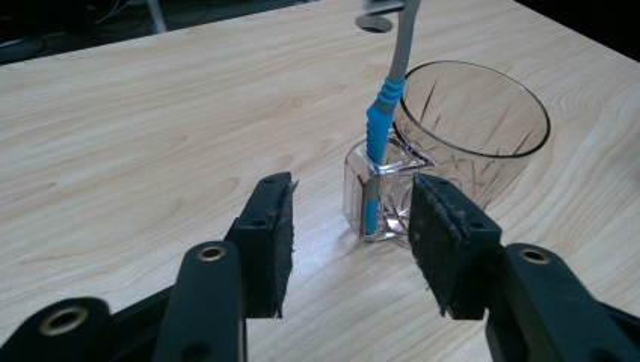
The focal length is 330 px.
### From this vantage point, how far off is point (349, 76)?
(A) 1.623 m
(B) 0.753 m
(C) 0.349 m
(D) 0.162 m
C

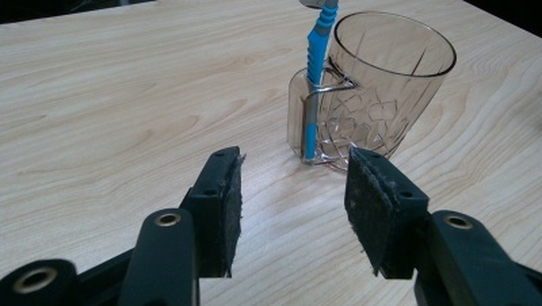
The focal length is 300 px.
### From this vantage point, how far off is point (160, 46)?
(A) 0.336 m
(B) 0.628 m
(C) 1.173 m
A

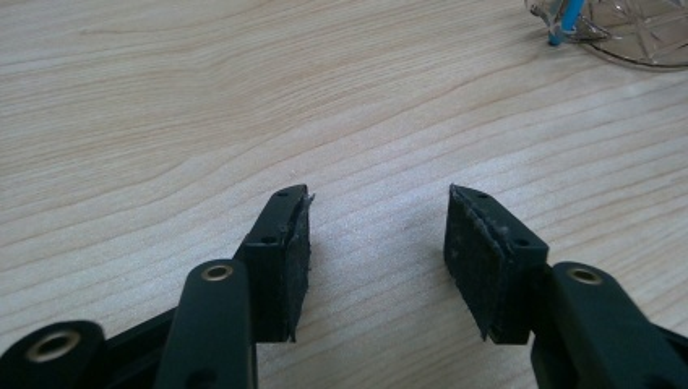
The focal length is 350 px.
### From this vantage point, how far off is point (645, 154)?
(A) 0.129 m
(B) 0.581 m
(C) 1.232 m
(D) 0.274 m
A

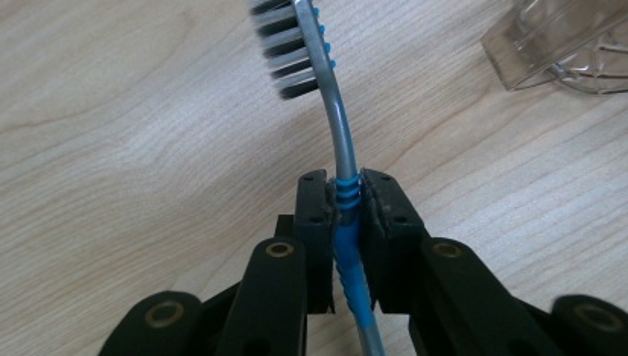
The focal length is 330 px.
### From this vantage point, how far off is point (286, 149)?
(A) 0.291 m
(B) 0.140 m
B

